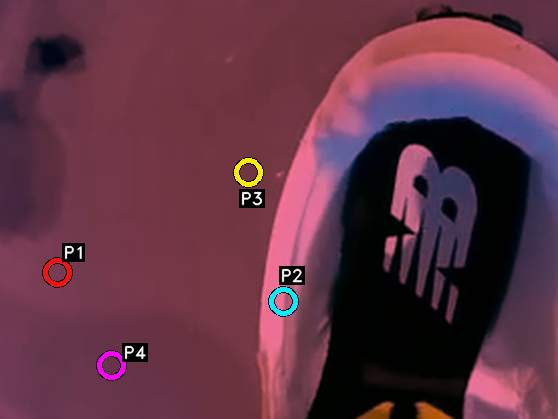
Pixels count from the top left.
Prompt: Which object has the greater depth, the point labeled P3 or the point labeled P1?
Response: the point labeled P1

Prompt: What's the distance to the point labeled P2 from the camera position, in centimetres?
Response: 10.7 cm

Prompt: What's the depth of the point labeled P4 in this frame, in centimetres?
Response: 24.5 cm

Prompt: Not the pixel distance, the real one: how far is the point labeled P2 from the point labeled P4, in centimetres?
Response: 19.2 cm

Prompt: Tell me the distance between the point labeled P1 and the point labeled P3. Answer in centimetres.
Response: 15.4 cm

